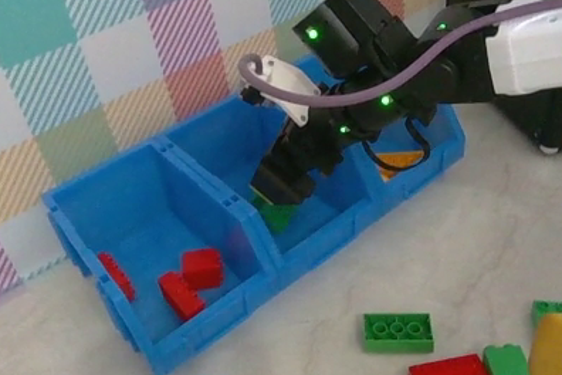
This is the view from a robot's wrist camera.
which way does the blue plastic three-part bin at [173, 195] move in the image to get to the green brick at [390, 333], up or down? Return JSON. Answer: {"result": "down"}
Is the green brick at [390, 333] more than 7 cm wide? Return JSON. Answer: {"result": false}
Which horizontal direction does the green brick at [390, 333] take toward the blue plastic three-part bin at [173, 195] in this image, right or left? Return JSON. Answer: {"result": "left"}
